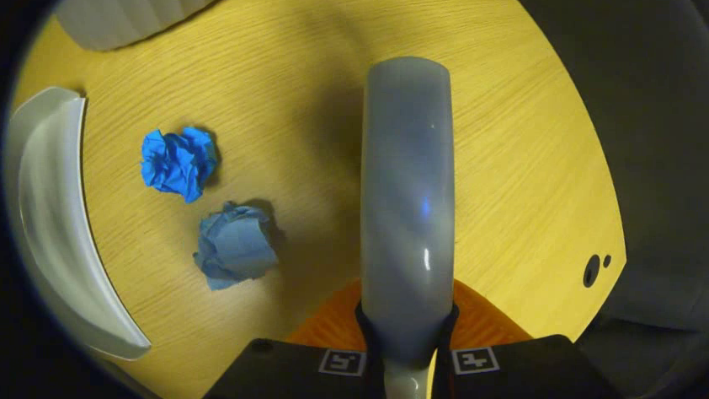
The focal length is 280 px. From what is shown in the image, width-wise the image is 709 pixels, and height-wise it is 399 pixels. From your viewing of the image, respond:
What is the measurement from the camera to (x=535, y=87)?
0.205 metres

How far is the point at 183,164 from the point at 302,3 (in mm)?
141

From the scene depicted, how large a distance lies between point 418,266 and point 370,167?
4.3cm

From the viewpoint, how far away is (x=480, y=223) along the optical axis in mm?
186

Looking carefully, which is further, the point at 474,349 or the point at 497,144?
the point at 497,144

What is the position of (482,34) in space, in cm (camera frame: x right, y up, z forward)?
(11.3, 17.2, 18.4)

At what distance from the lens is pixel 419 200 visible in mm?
89

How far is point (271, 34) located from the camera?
0.136 metres

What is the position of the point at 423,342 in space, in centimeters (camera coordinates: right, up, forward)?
(2.4, -6.7, 9.4)

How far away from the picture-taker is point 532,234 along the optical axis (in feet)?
0.674

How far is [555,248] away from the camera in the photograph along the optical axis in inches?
8.61

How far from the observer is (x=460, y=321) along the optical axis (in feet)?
0.295

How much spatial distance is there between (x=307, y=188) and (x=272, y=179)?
0.021m

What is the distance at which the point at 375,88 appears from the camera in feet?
0.305

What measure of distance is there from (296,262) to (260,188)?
0.051 metres

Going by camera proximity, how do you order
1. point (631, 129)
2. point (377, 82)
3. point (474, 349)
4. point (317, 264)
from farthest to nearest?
1. point (631, 129)
2. point (317, 264)
3. point (377, 82)
4. point (474, 349)

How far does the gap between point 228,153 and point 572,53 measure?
0.411 m

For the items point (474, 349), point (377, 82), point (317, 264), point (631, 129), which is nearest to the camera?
point (474, 349)

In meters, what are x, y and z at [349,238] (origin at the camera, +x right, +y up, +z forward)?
(-0.004, -0.026, 0.159)

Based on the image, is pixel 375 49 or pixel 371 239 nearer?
pixel 371 239

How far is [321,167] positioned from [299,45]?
0.089m

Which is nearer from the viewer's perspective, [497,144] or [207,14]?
[207,14]

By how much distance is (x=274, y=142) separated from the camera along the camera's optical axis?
144 mm
